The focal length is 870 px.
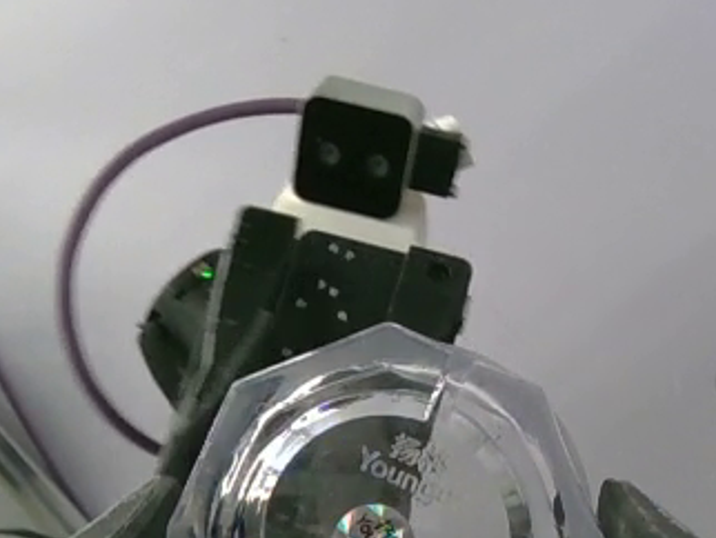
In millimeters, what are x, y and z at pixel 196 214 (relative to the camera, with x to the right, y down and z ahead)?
(-143, -47, 806)

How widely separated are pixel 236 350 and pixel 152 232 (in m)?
0.584

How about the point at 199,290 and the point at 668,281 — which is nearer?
the point at 199,290

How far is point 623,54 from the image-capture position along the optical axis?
0.784 m

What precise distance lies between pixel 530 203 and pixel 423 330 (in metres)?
0.545

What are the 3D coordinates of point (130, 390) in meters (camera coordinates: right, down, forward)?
(-0.211, 0.114, 0.816)

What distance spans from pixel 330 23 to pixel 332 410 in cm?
70.0

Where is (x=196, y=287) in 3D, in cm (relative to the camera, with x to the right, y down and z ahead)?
(-6.9, 0.9, 38.1)

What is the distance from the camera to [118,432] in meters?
0.818

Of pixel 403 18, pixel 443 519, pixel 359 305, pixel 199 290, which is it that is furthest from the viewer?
pixel 403 18

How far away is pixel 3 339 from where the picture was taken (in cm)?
82.2

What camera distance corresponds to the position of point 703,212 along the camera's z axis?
789 mm

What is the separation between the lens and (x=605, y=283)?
79.8 cm

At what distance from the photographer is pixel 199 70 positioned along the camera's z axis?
2.631ft

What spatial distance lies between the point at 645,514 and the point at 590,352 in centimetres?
70.8

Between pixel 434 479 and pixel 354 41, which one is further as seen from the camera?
pixel 354 41

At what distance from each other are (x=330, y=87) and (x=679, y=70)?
559mm

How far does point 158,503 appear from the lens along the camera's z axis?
127 millimetres

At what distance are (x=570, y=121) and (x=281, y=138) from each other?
0.258 meters

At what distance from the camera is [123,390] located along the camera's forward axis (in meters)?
0.816

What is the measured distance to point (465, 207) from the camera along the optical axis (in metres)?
0.799

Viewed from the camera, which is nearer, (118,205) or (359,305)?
(359,305)

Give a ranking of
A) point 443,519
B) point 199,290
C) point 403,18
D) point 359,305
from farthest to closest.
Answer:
point 403,18, point 199,290, point 359,305, point 443,519
